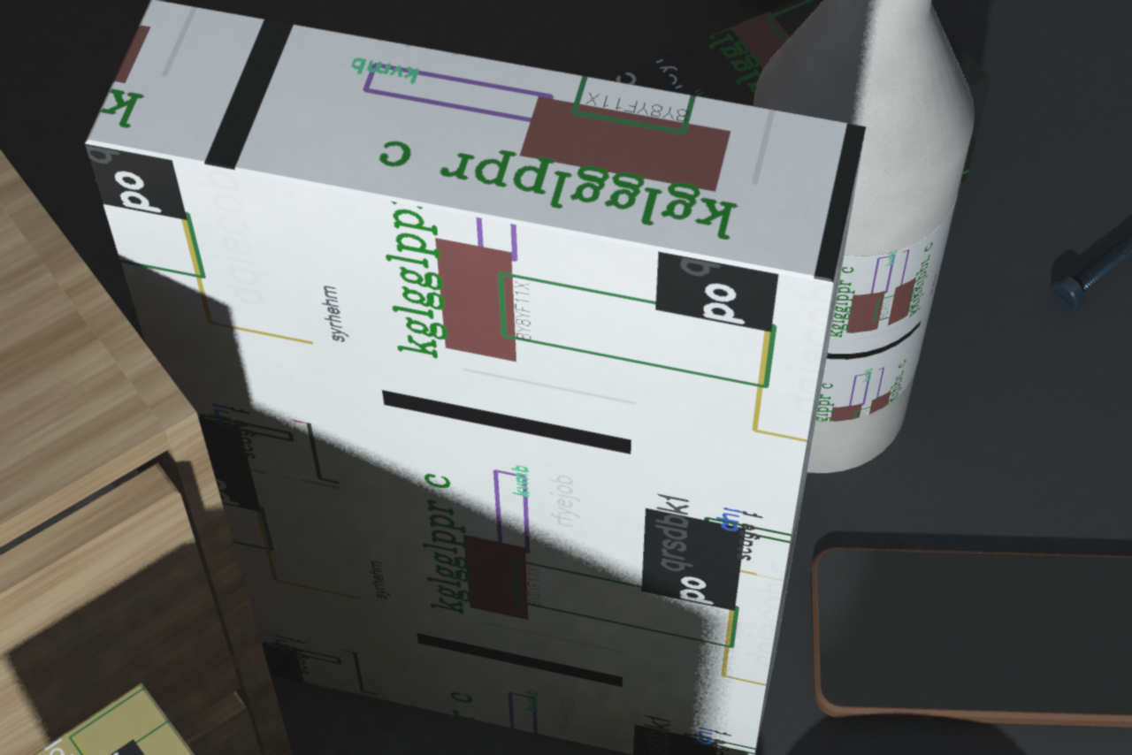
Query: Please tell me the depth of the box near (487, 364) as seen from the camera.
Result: 24.1 inches.
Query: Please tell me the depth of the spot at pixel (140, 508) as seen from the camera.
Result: 22.4 inches.
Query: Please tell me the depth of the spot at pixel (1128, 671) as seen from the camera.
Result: 32.6 inches.
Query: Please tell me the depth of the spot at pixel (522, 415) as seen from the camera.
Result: 24.9 inches.
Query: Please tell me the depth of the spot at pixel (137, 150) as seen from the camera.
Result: 22.3 inches.
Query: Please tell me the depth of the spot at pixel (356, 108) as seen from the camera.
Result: 22.6 inches.
